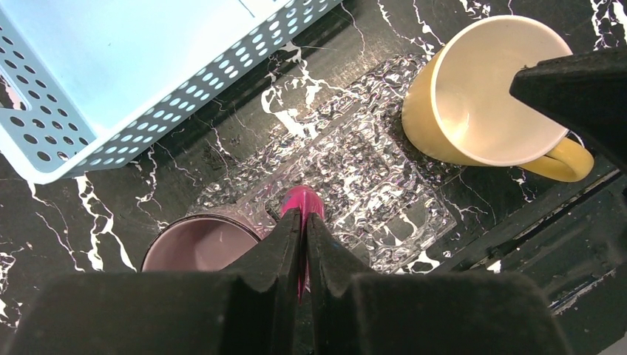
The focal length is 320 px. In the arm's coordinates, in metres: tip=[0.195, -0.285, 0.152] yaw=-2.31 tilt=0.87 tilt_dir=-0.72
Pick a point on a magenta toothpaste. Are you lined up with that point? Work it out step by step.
Magenta toothpaste: at (302, 201)
Where the gripper would land, going straight down: (302, 218)
Error right in the picture ≈ 0.000 m
Error up in the picture ≈ 0.008 m
Picture right, in the arm's axes = (cos(yaw), sin(yaw)) = (cos(-2.31), sin(-2.31)) = (-0.674, -0.739)
Picture up, in the arm's axes = (-sin(yaw), cos(yaw)) = (0.739, -0.674)
Move = error right × picture right + error up × picture up = 0.000 × (-0.674, -0.739) + 0.008 × (0.739, -0.674) = (0.006, -0.005) m
Goal = tip + move = (0.195, -0.285) + (0.006, -0.005) = (0.201, -0.290) m
Distance to move = √(0.006² + (-0.005)²) = 0.008 m
Lined up (within 0.02 m)? 0.008 < 0.02, so yes
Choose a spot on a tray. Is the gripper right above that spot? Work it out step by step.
Tray: at (370, 169)
Where the gripper would land, going straight down: (302, 218)
Error right in the picture ≈ 0.054 m
Error up in the picture ≈ 0.027 m
Picture right, in the arm's axes = (cos(yaw), sin(yaw)) = (cos(-2.31), sin(-2.31)) = (-0.674, -0.739)
Picture up, in the arm's axes = (-sin(yaw), cos(yaw)) = (0.739, -0.674)
Move = error right × picture right + error up × picture up = 0.054 × (-0.674, -0.739) + 0.027 × (0.739, -0.674) = (-0.016, -0.058) m
Goal = tip + move = (0.195, -0.285) + (-0.016, -0.058) = (0.179, -0.343) m
Distance to move = √((-0.016)² + (-0.058)²) = 0.060 m
Lined up (within 0.02 m)? 0.060 ≥ 0.02, so no
